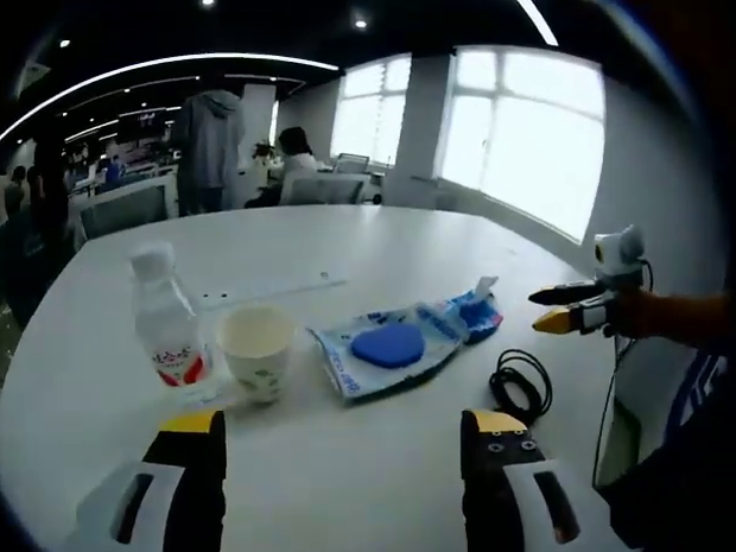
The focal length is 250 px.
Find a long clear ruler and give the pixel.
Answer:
[273, 284]

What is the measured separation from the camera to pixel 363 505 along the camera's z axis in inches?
5.90

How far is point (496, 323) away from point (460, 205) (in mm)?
2420

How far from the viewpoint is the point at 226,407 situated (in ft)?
0.686

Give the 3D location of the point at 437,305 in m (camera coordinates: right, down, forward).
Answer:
(0.114, 0.047, 0.400)

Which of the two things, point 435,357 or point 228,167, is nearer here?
point 435,357

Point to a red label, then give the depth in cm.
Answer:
(182, 368), 15.3 cm

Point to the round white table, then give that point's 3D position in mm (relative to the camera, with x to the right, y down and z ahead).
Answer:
(379, 235), at (31, -112, 696)

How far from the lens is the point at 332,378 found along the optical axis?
0.267 m

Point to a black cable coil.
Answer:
[521,385]

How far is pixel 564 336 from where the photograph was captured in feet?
1.317

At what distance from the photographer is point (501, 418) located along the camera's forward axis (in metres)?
0.082

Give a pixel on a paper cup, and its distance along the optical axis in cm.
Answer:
(259, 349), 20.7 cm

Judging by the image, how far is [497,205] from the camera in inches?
84.62

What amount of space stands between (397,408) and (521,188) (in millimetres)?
2425

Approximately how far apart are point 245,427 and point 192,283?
0.317 m

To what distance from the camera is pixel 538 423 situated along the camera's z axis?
23.1 centimetres

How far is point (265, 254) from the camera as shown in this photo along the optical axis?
52.0 cm

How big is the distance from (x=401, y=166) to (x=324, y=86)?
108.49 inches

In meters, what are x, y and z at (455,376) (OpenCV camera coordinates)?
(0.115, 0.129, 0.297)

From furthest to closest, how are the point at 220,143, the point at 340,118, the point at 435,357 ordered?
the point at 340,118 > the point at 220,143 > the point at 435,357

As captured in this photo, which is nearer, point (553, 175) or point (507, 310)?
point (507, 310)

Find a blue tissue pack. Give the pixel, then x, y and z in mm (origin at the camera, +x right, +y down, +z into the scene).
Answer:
(473, 313), at (175, 61, 390)
